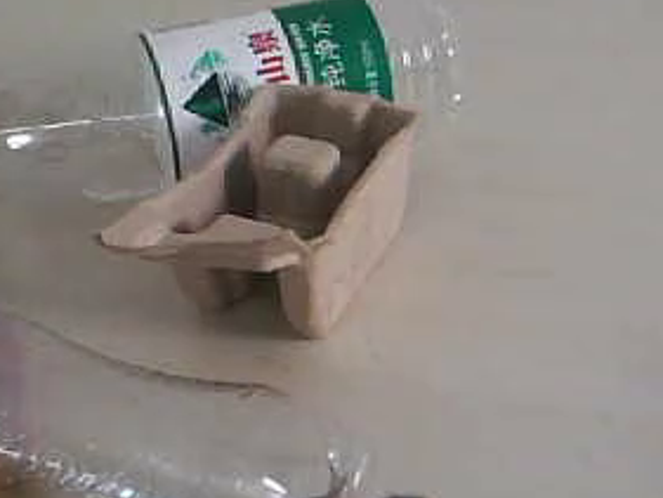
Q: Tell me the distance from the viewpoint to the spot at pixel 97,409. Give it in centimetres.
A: 32.1 centimetres
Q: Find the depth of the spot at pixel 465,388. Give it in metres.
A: 0.380 metres
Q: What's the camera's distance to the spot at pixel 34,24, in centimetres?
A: 61.3 centimetres
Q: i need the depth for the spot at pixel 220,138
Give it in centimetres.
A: 45.0 centimetres
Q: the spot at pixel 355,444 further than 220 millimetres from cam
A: Yep
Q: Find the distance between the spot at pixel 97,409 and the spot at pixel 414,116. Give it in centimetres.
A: 17.0 centimetres
